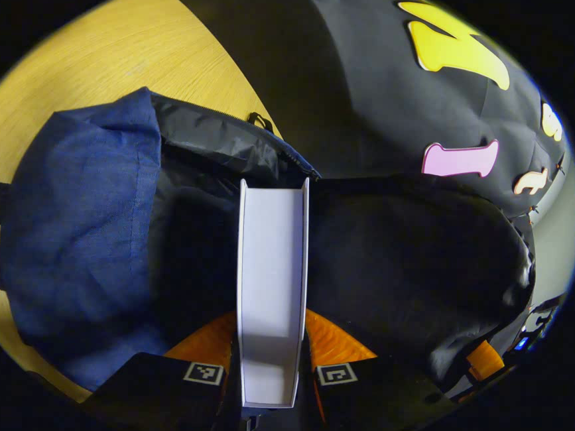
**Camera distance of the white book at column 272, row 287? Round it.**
Around 4 inches.

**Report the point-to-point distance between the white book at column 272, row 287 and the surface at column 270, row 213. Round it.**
Around 2 inches, point to point.

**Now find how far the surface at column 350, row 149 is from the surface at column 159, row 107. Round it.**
Straight line: 18 inches.

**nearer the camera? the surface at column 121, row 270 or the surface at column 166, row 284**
It's the surface at column 121, row 270.

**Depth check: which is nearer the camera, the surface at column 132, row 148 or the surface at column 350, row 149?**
Pretty sure it's the surface at column 132, row 148.

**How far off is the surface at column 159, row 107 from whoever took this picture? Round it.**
About 4 inches.

